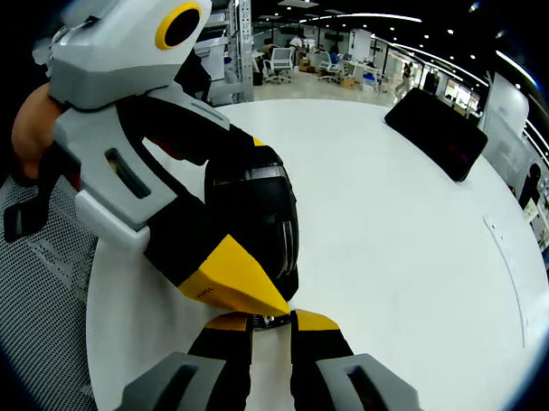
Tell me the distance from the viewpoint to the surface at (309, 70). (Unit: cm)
391.8

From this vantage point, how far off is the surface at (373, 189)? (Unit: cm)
20.9

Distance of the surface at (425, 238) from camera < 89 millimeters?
No.

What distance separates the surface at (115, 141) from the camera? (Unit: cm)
5.4

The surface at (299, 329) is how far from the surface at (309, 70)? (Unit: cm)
526.2

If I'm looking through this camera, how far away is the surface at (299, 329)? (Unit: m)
0.075

